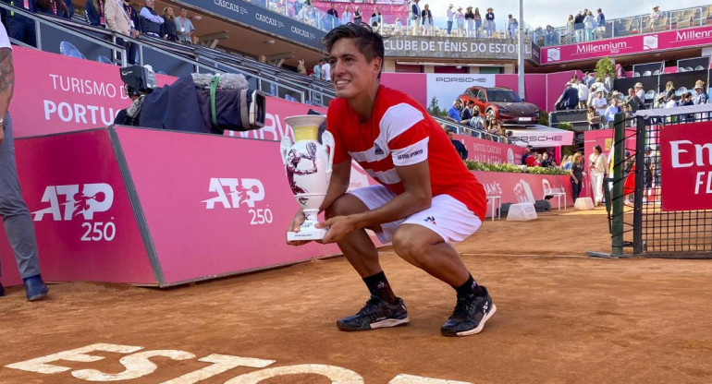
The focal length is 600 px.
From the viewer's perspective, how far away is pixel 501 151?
20594 mm

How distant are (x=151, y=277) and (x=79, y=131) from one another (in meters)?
1.29

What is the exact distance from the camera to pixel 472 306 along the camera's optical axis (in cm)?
298

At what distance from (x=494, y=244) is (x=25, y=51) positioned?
5.79 meters

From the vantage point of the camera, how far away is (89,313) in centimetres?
375

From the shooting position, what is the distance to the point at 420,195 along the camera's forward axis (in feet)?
9.42

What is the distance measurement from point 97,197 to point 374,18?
85.4 feet

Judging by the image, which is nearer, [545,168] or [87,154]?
[87,154]

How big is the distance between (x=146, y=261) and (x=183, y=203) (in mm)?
574

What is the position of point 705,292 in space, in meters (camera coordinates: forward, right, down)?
(3.86, 2.24, 0.64)

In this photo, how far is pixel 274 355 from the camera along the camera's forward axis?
2582 millimetres

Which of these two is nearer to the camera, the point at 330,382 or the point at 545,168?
the point at 330,382

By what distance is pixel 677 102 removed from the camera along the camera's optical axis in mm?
22625

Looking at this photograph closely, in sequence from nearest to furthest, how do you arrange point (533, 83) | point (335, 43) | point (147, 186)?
point (335, 43) < point (147, 186) < point (533, 83)

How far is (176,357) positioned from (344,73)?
4.90ft

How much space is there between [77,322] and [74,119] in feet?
12.2

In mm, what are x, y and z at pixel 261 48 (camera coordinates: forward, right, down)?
(28344, -4473, -6785)

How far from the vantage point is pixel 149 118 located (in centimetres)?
520

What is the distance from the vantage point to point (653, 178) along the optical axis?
635 cm

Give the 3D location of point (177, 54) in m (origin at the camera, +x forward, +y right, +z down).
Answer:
(11.20, -3.33, -2.58)

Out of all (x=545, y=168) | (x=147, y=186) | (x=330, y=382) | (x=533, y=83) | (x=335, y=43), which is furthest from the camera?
(x=533, y=83)

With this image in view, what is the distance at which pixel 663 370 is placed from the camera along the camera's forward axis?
2254 millimetres
